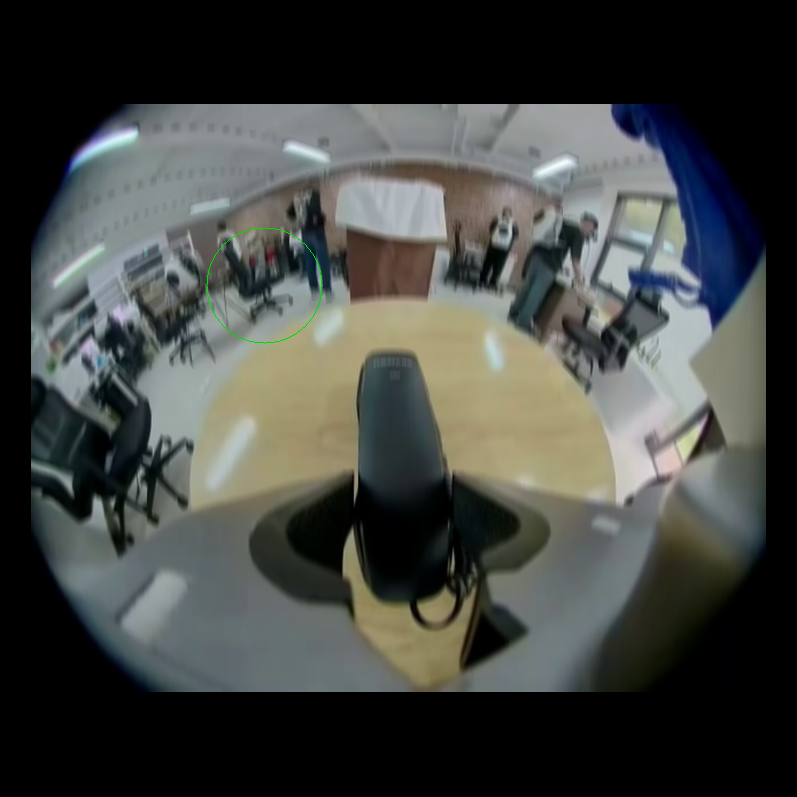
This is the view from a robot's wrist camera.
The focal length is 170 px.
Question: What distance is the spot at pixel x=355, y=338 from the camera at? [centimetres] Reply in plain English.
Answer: I'd say 29.3 centimetres.

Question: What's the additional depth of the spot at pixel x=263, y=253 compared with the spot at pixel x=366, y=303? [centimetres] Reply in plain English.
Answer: I'd say 240.6 centimetres.

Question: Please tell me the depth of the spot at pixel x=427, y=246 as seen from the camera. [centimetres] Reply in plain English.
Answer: About 61.9 centimetres.

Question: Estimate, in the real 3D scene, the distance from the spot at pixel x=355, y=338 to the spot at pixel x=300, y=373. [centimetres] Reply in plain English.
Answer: Best guess: 11.2 centimetres.

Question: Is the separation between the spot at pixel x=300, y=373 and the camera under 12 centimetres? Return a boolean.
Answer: false

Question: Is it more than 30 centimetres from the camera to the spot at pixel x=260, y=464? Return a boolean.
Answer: false

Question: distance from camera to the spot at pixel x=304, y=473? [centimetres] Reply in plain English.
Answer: The depth is 15.2 centimetres.

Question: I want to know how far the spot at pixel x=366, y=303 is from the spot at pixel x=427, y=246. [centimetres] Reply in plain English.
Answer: Around 51.8 centimetres, point to point.

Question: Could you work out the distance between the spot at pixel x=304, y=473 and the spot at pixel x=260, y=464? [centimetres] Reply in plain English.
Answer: Just about 5.8 centimetres.

